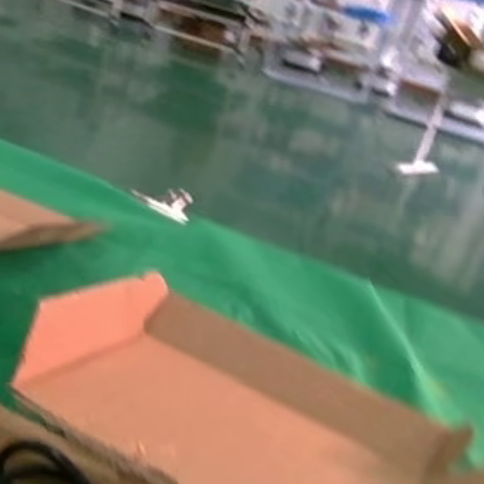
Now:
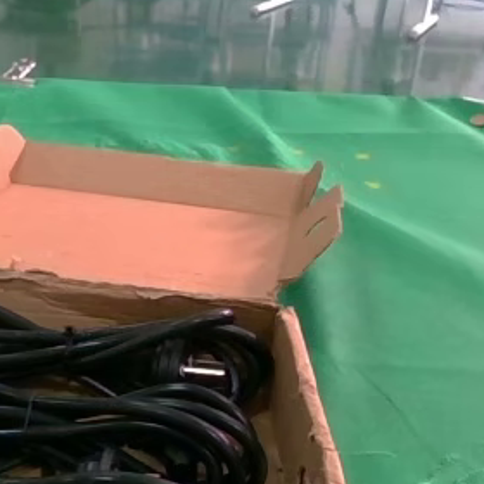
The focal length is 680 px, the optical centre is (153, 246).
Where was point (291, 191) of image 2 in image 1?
[429, 442]
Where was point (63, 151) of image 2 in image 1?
[203, 316]
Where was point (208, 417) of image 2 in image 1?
out of view
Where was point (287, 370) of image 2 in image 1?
out of view
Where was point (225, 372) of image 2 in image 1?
out of view
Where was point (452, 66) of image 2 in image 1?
out of view
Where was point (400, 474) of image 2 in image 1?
out of view
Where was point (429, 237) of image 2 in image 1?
out of view
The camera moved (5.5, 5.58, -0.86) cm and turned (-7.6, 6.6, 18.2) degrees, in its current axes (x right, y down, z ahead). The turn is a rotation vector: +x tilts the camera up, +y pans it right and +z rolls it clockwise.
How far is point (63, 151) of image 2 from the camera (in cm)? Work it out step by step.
Match in image 1: (203, 316)
Lens distortion: small
Corrected for the turn = (203, 316) rotated by (7.6, -6.6, -18.2) degrees = (131, 220)
Shift in y = 220 − 151 = 69 px
Pixels from centre = 220 − 246 = -26 px
Depth = (focal length × move down − pixels from centre × move ahead) ÷ shift = (680 × 5.58 − (-26) × (-0.86)) ÷ 69 = (3794.4 − 22.36) ÷ 69 = 3772.04 ÷ 69 = 54.7 cm
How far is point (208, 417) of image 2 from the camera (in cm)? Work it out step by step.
Match in image 1: out of view, so can't triangulate
Estimated depth ≈ 28.0 cm
